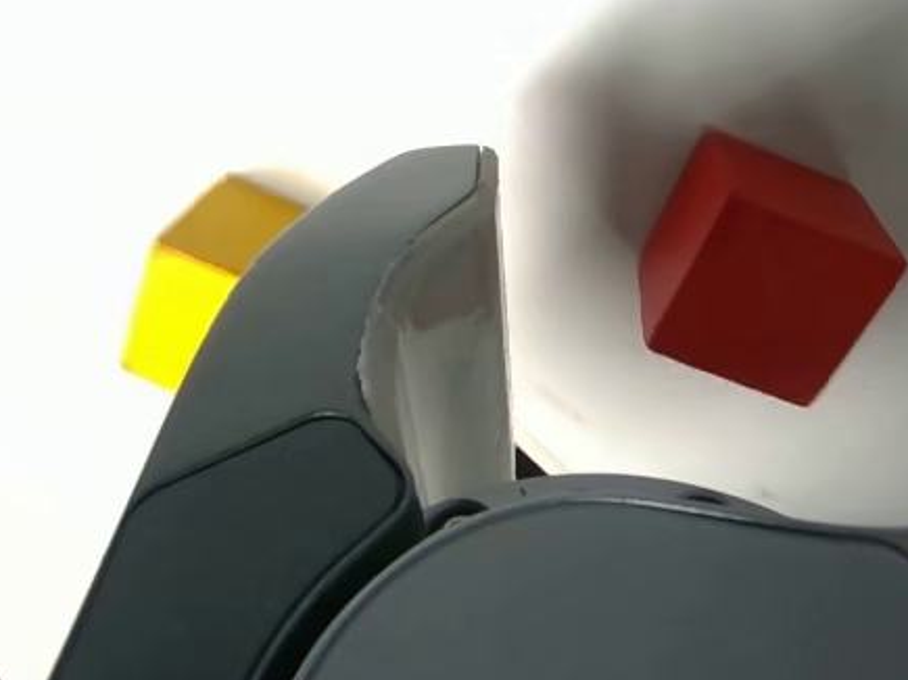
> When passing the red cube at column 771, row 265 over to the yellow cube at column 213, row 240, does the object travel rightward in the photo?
no
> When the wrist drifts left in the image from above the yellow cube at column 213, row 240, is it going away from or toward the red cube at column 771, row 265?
away from
